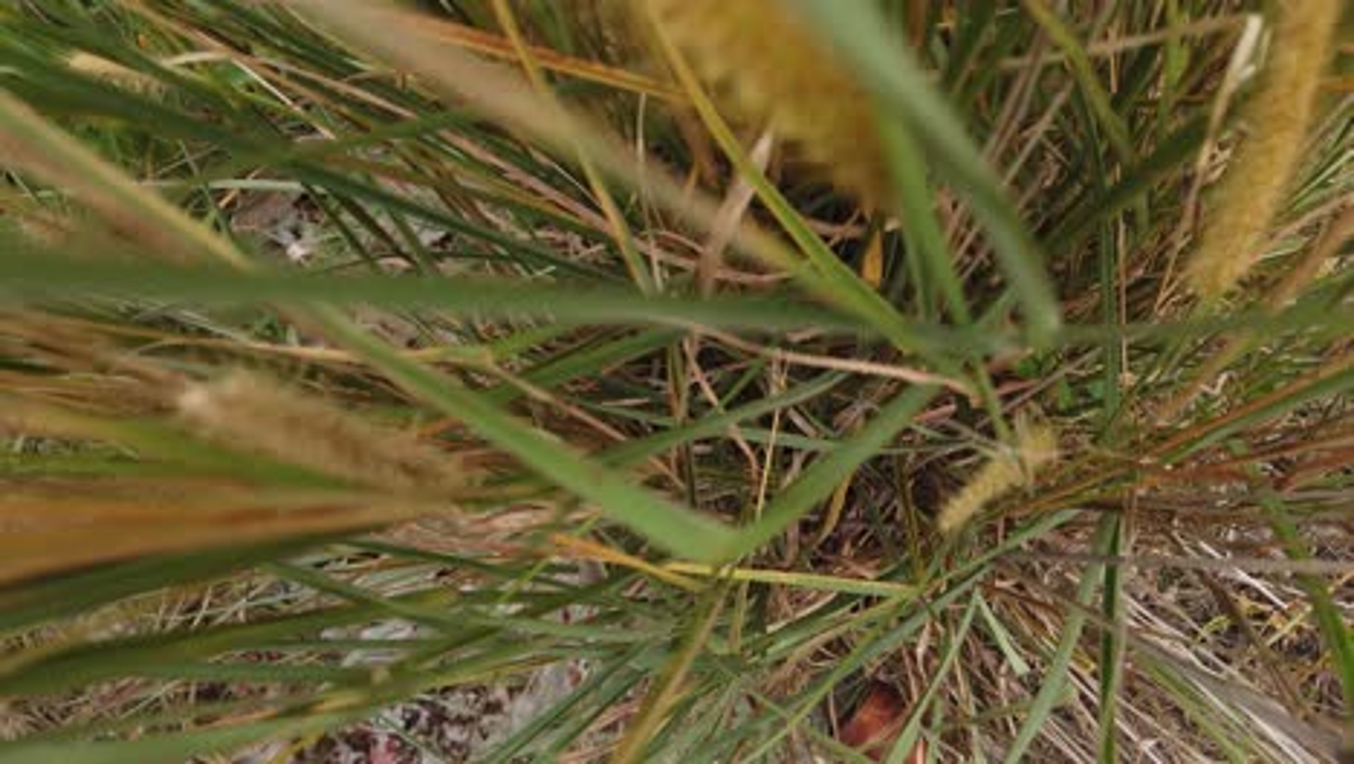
Side to side, the width of the fluffy seed head at 316,435 is about 1.7 centimeters.
The distance from the camera to the fluffy seed head at 316,435 is 47.3 centimeters.
